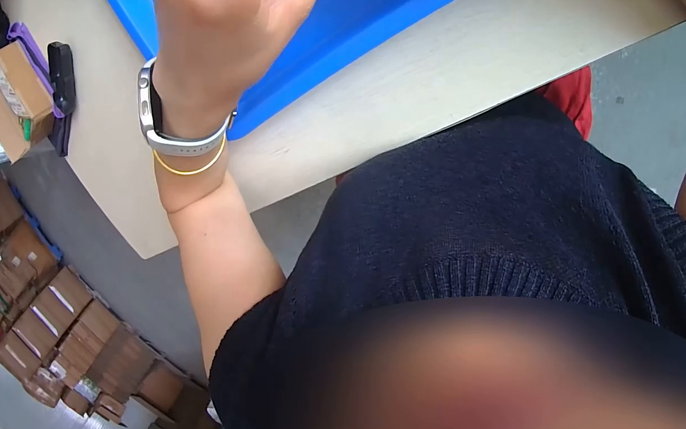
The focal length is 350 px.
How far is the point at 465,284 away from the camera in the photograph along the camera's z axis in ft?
0.57

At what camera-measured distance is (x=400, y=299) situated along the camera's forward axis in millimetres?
191

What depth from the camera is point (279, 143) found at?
32.8 cm

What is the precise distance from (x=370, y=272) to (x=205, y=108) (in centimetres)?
13.8

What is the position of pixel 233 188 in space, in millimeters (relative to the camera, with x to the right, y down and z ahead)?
(-111, -24, 334)

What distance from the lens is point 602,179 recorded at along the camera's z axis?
17.9cm

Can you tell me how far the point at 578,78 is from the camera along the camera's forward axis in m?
0.33

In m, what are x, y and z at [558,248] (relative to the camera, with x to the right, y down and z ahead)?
(0.120, 0.023, 0.166)

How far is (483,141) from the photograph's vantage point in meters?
0.23

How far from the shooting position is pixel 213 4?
0.09 metres

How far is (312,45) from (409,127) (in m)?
0.11

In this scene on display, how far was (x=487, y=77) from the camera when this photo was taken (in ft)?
0.75

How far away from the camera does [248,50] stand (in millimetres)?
123

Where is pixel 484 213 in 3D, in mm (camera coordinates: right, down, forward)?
(88, 1, 203)
